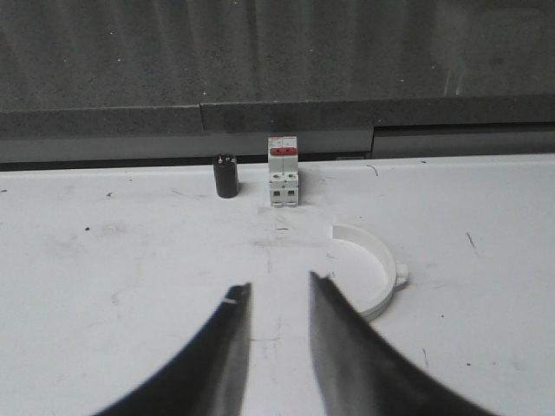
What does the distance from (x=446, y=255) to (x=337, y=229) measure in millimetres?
117

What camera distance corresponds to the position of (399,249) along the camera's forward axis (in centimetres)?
46.8

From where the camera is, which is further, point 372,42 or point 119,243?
point 372,42

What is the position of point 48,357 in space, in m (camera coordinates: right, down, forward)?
(-0.202, 0.142, 0.384)

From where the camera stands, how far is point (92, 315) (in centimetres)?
41.7

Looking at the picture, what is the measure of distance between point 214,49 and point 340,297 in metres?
0.632

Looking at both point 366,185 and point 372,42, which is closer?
point 366,185

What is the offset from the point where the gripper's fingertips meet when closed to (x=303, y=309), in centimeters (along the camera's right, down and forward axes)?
(2.4, 7.6, 29.7)

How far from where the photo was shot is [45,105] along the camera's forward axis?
21.55 inches

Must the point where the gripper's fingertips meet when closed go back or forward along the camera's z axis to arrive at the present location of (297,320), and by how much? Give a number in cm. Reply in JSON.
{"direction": "forward", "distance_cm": 28.8}

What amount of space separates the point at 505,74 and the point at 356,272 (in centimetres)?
33.9

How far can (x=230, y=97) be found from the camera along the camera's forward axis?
1.783 feet

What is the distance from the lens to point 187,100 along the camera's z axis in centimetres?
54.3

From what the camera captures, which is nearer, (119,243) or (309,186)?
(119,243)

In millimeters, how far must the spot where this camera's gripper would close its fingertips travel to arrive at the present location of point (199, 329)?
303

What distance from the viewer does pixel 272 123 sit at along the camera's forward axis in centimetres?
54.8

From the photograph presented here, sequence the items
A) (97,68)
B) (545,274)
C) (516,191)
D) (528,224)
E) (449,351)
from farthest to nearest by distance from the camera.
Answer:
1. (97,68)
2. (516,191)
3. (528,224)
4. (545,274)
5. (449,351)

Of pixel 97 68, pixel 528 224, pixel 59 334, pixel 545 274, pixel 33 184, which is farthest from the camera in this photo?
pixel 97 68

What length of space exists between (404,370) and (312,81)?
1.738ft

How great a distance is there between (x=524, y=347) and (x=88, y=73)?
2.044 feet

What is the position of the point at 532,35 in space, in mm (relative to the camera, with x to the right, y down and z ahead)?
(397, -250, 661)

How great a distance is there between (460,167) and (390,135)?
10.1 centimetres

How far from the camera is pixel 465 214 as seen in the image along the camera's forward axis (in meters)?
0.505

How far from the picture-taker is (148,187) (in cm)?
56.5

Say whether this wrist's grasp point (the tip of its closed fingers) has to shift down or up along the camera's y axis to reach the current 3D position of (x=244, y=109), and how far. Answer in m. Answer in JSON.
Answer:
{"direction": "up", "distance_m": 0.143}

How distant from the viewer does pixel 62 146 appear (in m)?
0.587

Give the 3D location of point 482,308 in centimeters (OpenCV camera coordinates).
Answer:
(19.6, 10.5, 40.6)
